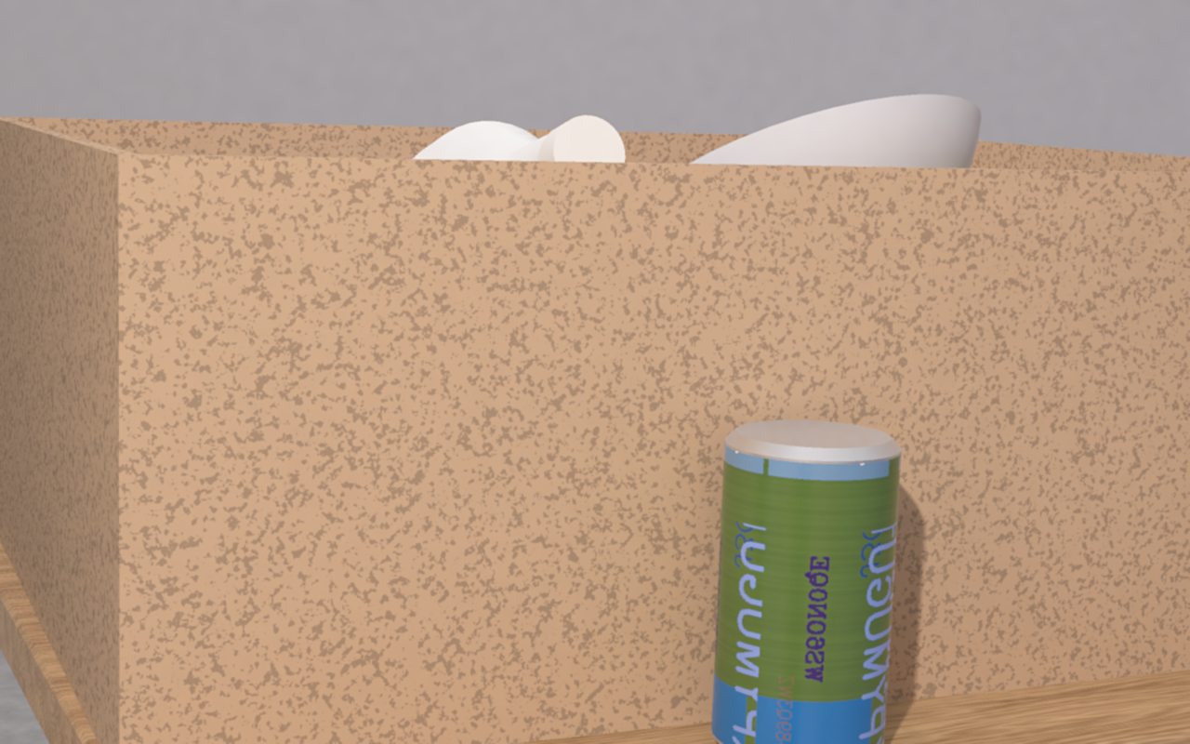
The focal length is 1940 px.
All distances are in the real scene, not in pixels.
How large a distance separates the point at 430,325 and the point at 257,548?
100 millimetres

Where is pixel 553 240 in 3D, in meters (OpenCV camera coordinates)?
(-0.015, -0.048, 0.711)

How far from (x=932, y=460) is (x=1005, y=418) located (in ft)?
0.12

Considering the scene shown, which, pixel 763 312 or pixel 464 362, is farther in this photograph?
pixel 763 312

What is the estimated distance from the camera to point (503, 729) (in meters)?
0.73

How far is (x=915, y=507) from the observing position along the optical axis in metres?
0.79

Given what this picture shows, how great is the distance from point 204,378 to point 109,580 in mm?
83

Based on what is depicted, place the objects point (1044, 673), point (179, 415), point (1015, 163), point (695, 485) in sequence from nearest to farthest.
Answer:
1. point (179, 415)
2. point (695, 485)
3. point (1044, 673)
4. point (1015, 163)

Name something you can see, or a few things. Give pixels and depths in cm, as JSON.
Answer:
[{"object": "can", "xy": [805, 583], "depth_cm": 70.1}]

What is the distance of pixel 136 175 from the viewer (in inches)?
25.51

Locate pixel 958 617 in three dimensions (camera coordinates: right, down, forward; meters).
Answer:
(0.152, 0.103, 0.808)

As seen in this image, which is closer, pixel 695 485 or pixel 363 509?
pixel 363 509

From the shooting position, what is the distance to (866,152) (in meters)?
0.84

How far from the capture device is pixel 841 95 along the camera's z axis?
11.101 ft

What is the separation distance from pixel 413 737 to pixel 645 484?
0.423ft

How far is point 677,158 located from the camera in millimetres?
1157

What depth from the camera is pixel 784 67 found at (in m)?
3.40

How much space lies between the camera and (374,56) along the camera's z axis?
355.3cm
